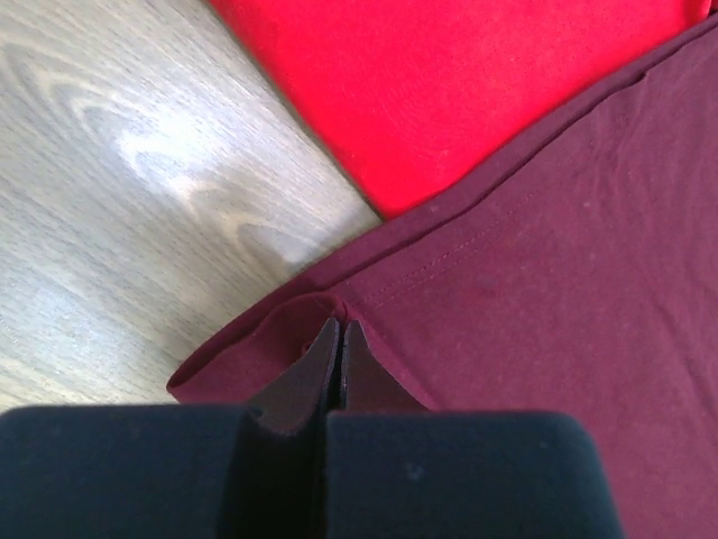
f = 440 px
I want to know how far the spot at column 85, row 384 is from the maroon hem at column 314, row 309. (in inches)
Roughly 4 in.
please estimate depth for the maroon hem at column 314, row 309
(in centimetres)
The depth is 19 cm.
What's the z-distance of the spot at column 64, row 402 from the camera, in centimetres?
About 17 cm from the camera.
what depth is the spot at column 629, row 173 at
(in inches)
9 in or so.
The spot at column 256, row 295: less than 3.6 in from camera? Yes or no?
no
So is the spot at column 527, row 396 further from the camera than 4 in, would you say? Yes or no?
yes
